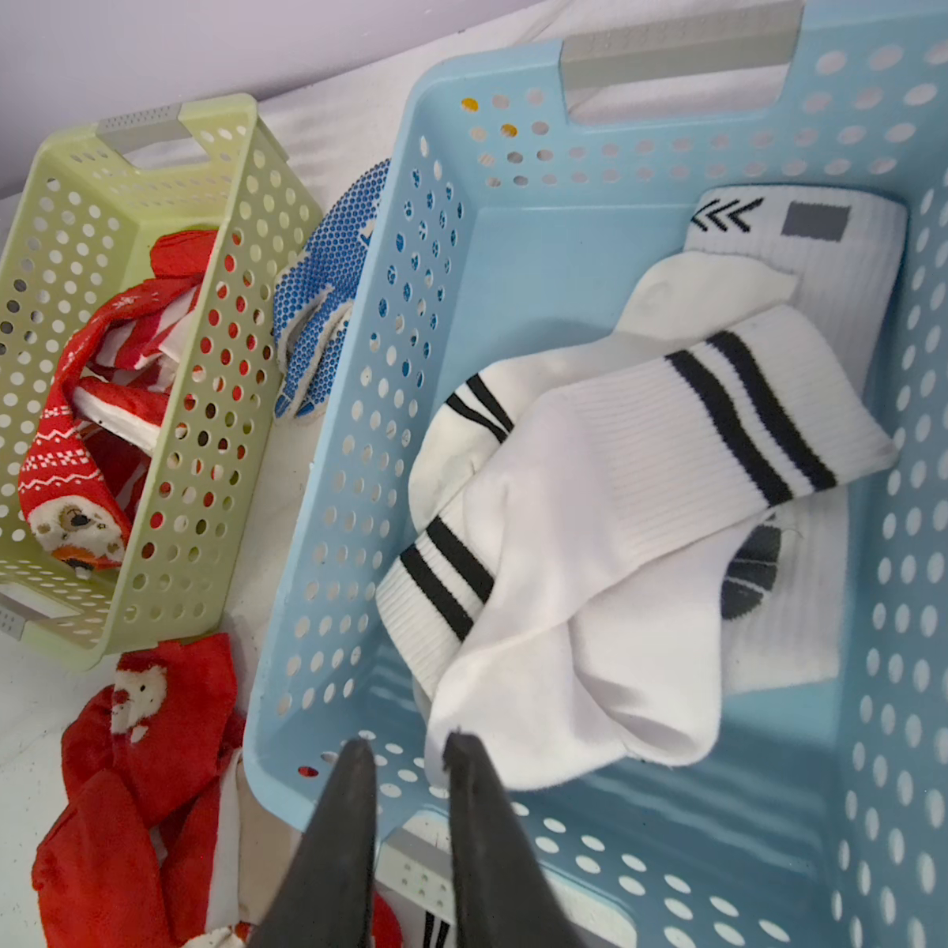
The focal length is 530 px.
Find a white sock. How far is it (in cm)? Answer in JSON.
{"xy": [654, 452], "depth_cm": 19.8}
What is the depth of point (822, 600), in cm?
17.8
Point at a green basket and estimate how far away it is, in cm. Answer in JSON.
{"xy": [95, 208], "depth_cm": 41.2}
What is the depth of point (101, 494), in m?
0.323
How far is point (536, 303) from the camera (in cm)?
28.0
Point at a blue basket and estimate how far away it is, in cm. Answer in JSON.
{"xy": [828, 837], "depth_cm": 18.9}
